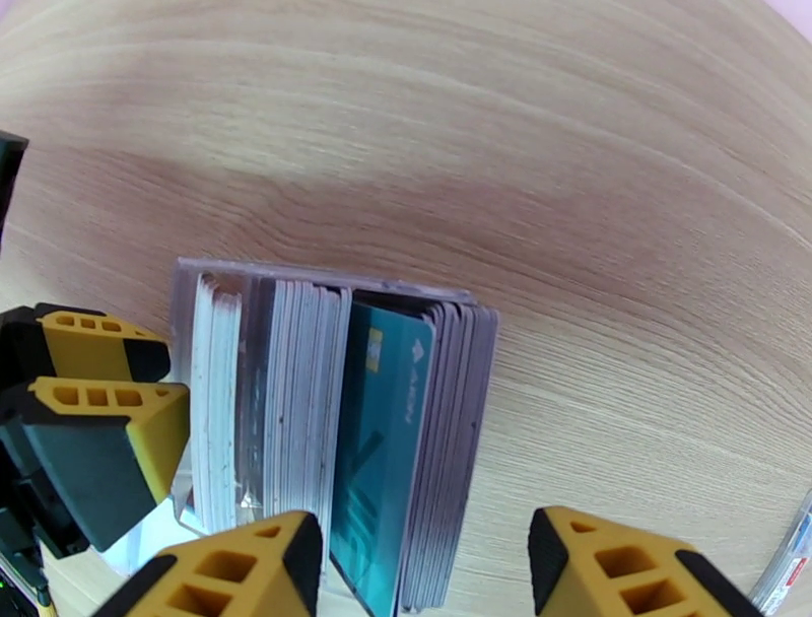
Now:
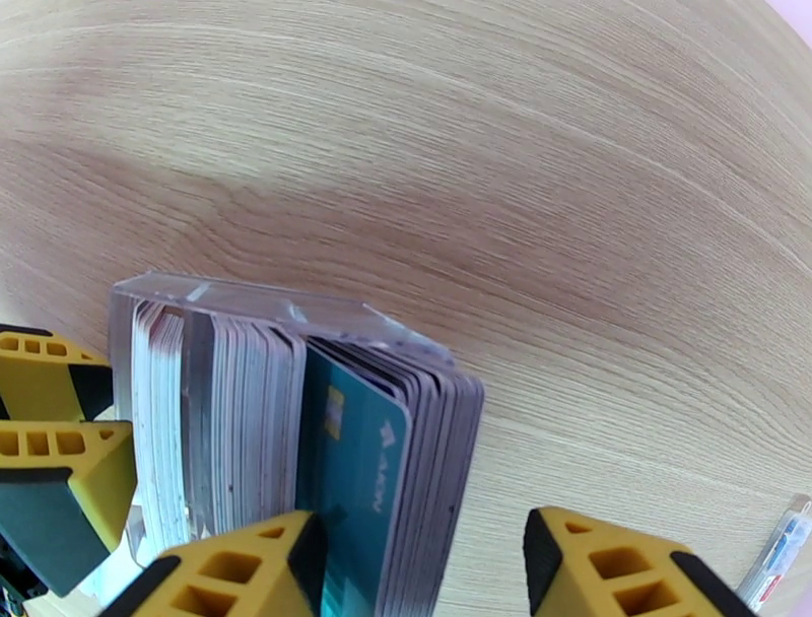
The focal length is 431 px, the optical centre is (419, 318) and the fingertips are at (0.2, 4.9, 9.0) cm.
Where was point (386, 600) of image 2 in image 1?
[416, 520]
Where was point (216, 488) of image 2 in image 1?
[268, 421]
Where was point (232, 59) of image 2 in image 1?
[275, 73]
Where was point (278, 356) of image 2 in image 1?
[328, 299]
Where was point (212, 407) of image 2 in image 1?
[270, 345]
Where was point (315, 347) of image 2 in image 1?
[358, 300]
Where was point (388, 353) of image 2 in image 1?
[420, 295]
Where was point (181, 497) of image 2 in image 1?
[231, 444]
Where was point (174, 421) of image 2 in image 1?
[230, 370]
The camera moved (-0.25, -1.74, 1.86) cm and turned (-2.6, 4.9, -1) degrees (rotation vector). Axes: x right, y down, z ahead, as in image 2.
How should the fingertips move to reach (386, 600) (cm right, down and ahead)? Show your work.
In image 1: (416, 520)
Lens distortion: too large to triangulate
Estimated depth ≈ 7.4 cm
Right of the camera ≈ -0.7 cm
Down from the camera ≈ 5.9 cm
From the fingertips = (right, down, depth) - fingertips = (-0.7, 5.9, 7.4) - (0.2, 4.9, 9.0) = (-0.9, 1.0, -1.6) cm
Between the fingers? yes
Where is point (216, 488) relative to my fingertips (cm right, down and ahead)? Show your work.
In image 1: (268, 421)
Lens distortion: too large to triangulate
Estimated depth ≈ 8.4 cm
Right of the camera ≈ -4.7 cm
Down from the camera ≈ 3.9 cm
From the fingertips = (right, down, depth) - fingertips = (-4.7, 3.9, 8.4) - (0.2, 4.9, 9.0) = (-4.9, -1.0, -0.6) cm
Between the fingers? maybe
